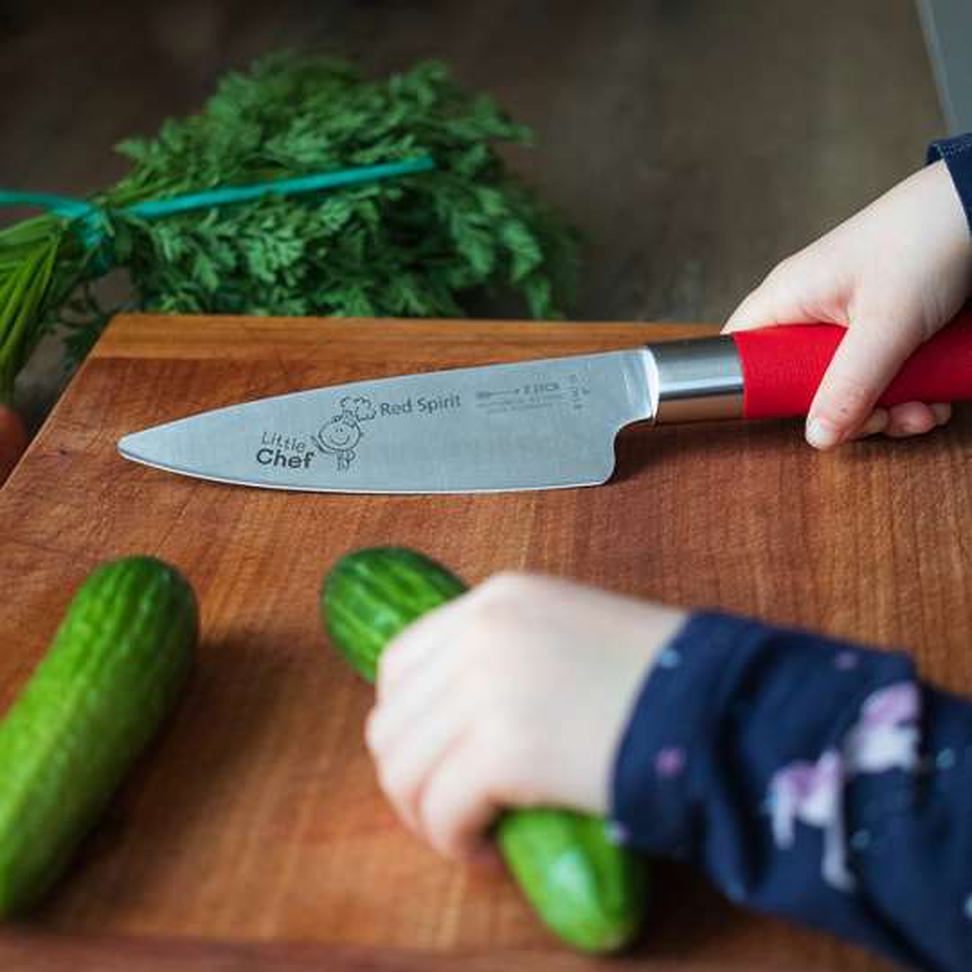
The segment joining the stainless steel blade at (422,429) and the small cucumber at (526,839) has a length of 16.0 cm.
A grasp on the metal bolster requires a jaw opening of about 2.1 cm.
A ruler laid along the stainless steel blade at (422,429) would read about 13.7 cm.
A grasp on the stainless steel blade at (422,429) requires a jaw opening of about 3.0 cm.
